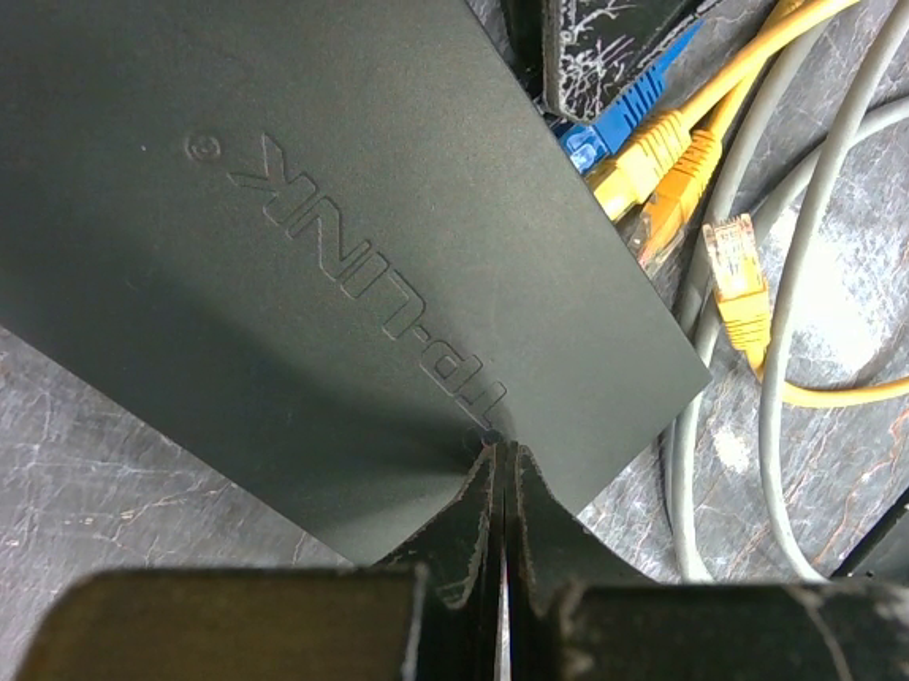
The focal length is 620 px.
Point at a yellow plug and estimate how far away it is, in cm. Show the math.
Location: (741, 284)
Edges: (716, 301), (767, 291)
Span in the image = sqrt((767 - 716)^2 + (301 - 291)^2) = 52 px
Real span ≈ 1.4 cm
Depth = focal length * real span / span in the image = 620 * 1.4 / 52 = 16.7 cm
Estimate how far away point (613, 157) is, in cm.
15.0
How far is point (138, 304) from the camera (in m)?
0.110
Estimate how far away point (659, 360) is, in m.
0.162
